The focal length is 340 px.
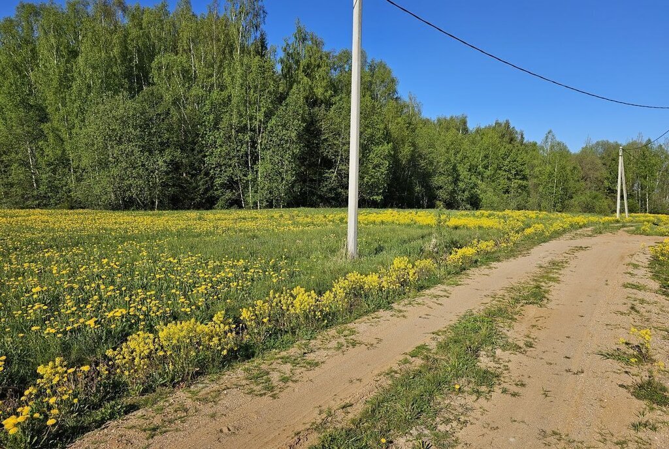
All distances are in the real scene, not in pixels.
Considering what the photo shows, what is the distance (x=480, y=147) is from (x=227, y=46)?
44.0 metres

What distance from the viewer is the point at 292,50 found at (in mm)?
40656

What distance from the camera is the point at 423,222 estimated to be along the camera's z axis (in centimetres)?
2088

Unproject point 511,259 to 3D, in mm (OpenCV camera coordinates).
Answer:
(6031, 1193, 11719)

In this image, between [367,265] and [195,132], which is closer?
[367,265]

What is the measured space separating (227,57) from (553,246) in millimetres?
38848

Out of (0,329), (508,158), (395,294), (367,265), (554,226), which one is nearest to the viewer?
(0,329)

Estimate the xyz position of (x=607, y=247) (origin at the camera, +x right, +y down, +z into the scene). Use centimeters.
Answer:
(1166, 99, 1465)

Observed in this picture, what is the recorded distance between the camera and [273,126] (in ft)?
115

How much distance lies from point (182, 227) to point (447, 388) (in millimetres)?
15361

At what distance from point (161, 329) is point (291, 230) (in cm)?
1201

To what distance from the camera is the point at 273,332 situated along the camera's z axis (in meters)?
5.27

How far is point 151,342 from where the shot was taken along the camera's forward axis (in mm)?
4262

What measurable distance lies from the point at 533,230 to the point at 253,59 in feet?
101

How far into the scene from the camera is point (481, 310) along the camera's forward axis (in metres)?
6.46

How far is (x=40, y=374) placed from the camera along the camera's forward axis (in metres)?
3.88

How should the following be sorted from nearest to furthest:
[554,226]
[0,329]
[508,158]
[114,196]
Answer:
[0,329]
[554,226]
[114,196]
[508,158]

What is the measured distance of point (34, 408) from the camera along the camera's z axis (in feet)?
10.3

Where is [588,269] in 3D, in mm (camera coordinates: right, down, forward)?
(7573, 1351, 10219)

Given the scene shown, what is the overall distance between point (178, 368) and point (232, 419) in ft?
3.67

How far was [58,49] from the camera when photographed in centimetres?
3612

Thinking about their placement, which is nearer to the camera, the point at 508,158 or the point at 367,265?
the point at 367,265

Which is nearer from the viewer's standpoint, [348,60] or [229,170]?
[229,170]
